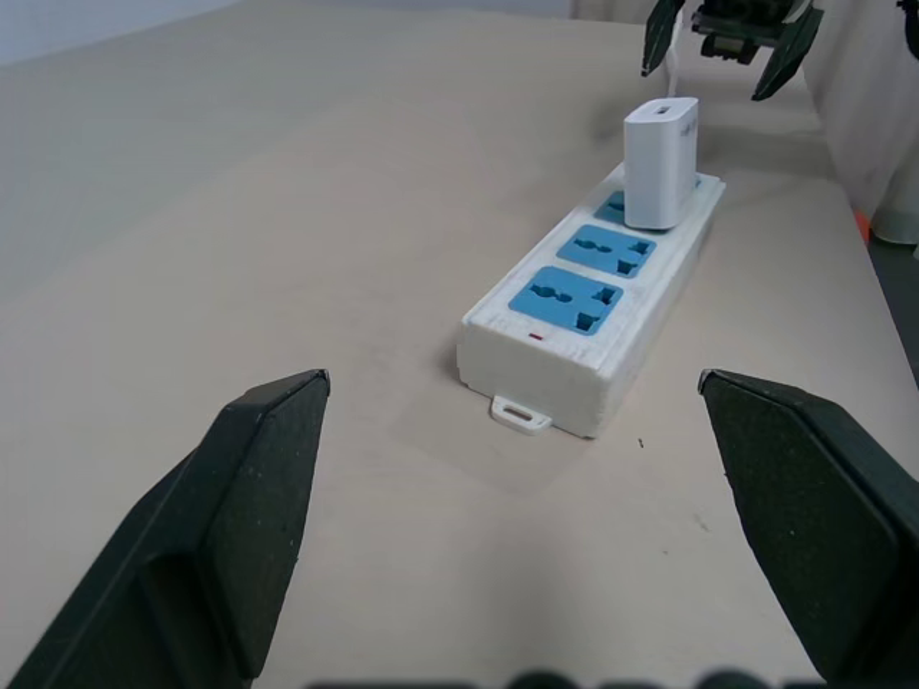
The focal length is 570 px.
**Question:** Please report the distance between the lens and the power strip. Give it in millimeters. A rough figure will do.
**Answer:** The camera is 186 mm from the power strip.

**Question:** Please report the distance between the lens and the white charger at [662, 129]. Give it in millimeters. A rough figure will do.
**Answer:** The camera is 218 mm from the white charger at [662, 129].

**Question:** Measure longest side of the white charger at [662, 129]. Give it in millimeters. A rough figure will do.
**Answer:** close to 55 mm

**Question:** how far is the power strip at [556, 340] from the white charger at [662, 129] in real life
Give it in millimeters. A rough figure will do.
**Answer:** About 100 mm, straight-line.

